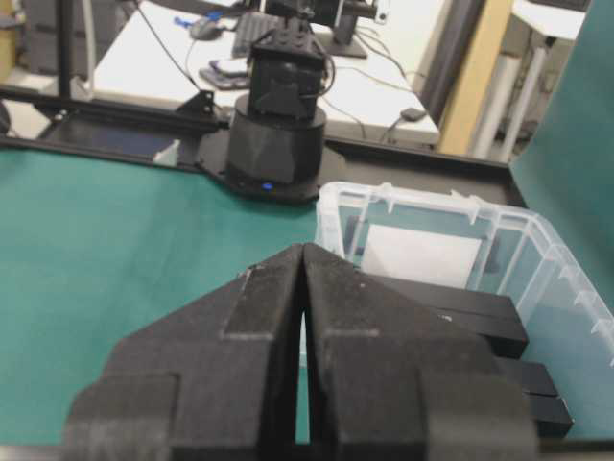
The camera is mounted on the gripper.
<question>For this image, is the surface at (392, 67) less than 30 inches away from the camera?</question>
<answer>Nope</answer>
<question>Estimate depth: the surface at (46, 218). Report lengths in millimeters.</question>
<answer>679</answer>
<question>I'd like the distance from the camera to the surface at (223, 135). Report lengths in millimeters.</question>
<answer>909</answer>
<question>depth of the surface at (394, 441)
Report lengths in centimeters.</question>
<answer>7.8</answer>
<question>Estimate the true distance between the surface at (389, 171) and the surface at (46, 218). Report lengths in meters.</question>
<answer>0.492</answer>
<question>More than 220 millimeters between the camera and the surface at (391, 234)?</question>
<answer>Yep</answer>
